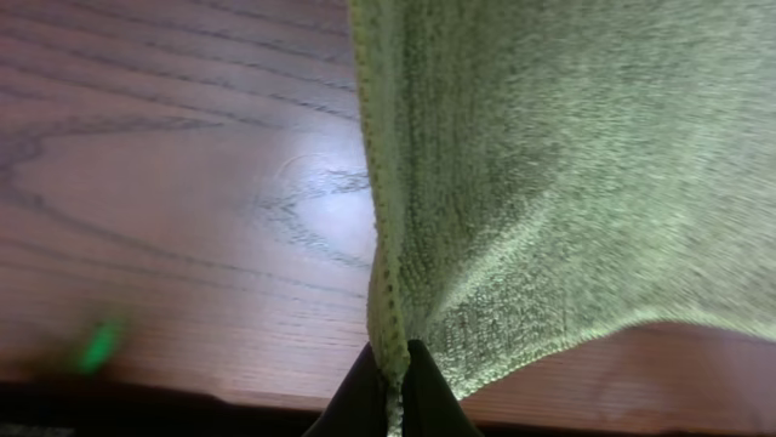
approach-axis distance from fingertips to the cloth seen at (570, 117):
5.7 cm.
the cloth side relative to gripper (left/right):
Right.
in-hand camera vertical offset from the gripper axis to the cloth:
Up 4.6 cm.
